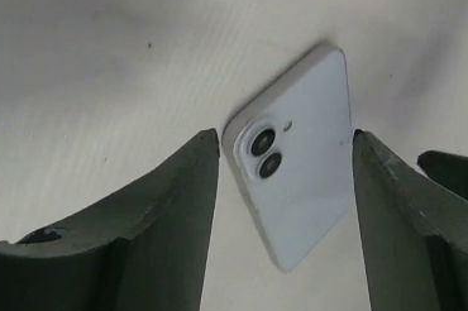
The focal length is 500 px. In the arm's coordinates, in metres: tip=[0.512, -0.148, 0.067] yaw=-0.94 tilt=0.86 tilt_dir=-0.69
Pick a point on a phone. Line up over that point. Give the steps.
Phone: pixel (289, 143)
Spot straight below the gripper: (186, 75)
Error right in the image ≈ 0.046 m
Error up in the image ≈ -0.069 m
Image right, in the arm's axes = (cos(yaw), sin(yaw)) = (cos(-0.94), sin(-0.94)) = (0.590, -0.808)
Image up, in the arm's axes = (-sin(yaw), cos(yaw)) = (0.808, 0.590)
Move = error right * image right + error up * image up = 0.046 * (0.590, -0.808) + (-0.069) * (0.808, 0.590) = (-0.029, -0.078) m
New position = tip + move = (0.512, -0.148) + (-0.029, -0.078) = (0.483, -0.226) m
Distance to move = sqrt((-0.029)^2 + (-0.078)^2) = 0.083 m
Lined up already (within 0.02 m)? 0.083 >= 0.02, so no
